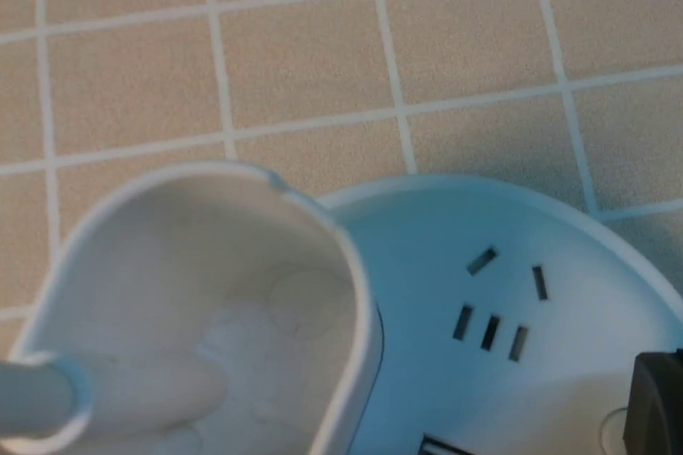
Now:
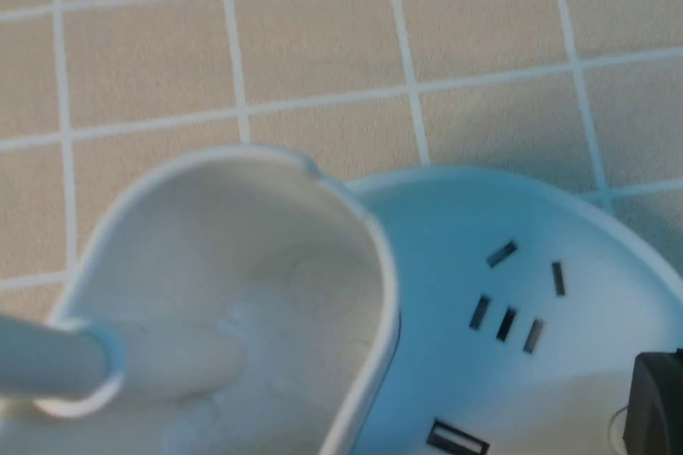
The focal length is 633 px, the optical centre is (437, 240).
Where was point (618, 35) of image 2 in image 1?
[607, 56]
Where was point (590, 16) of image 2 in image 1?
[579, 37]
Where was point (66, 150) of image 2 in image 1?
[50, 178]
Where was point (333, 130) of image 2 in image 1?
[320, 154]
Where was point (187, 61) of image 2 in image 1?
[173, 86]
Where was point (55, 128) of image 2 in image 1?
[39, 155]
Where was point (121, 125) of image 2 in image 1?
[105, 151]
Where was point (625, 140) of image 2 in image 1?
[615, 161]
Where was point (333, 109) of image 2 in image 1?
[320, 133]
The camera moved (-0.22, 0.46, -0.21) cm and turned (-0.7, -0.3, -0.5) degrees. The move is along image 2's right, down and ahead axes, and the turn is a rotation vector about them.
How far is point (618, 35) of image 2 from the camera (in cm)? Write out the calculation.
In image 1: (607, 56)
Lens distortion: small
Corrected for the turn = (607, 56) rotated by (0.7, 0.3, 0.5) degrees = (613, 49)
Shift in y = 49 - 35 = 14 px
Pixels from centre = 49 - 240 = -191 px
Depth = (focal length * move down - pixels from centre * move ahead) / shift = (633 * 0.46 - (-191) * (-0.21)) / 14 = (291.18 - 40.11) / 14 = 251.07 / 14 = 17.9 cm
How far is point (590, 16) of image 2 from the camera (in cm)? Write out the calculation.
In image 1: (579, 37)
Lens distortion: small
Corrected for the turn = (579, 37) rotated by (0.7, 0.3, 0.5) degrees = (585, 29)
Shift in y = 29 - 16 = 13 px
Pixels from centre = 29 - 240 = -211 px
Depth = (focal length * move down - pixels from centre * move ahead) / shift = (633 * 0.46 - (-211) * (-0.21)) / 13 = (291.18 - 44.31) / 13 = 246.87 / 13 = 19.0 cm
